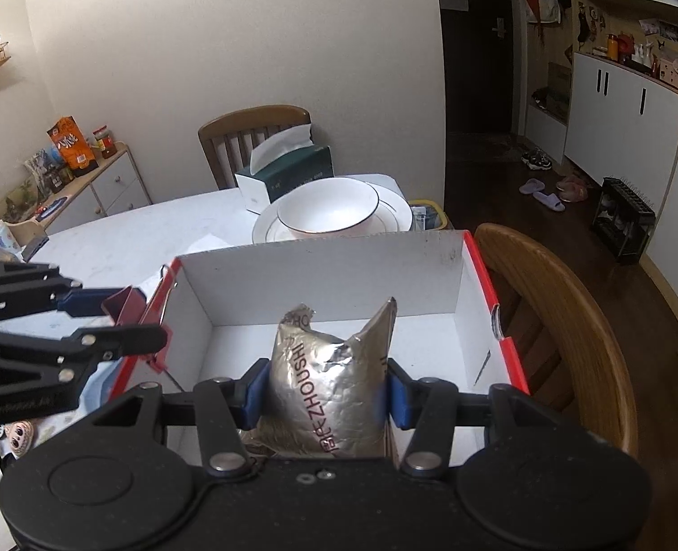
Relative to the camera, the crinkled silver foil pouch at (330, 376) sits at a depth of 4.2 in.
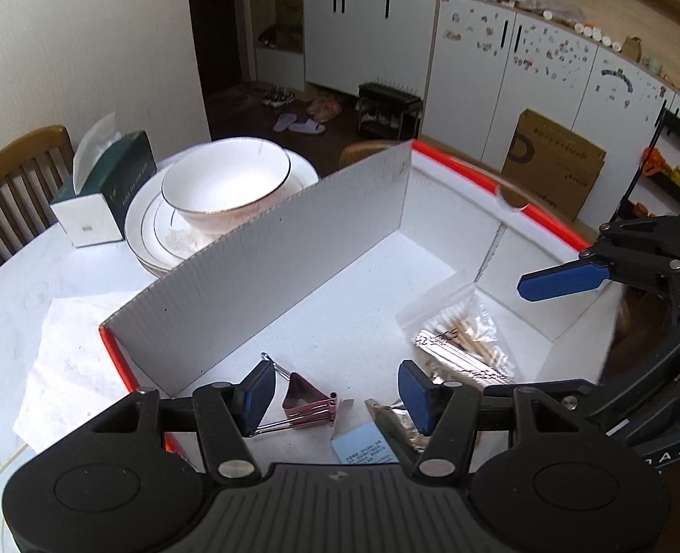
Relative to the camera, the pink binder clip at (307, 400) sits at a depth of 7.8 in.
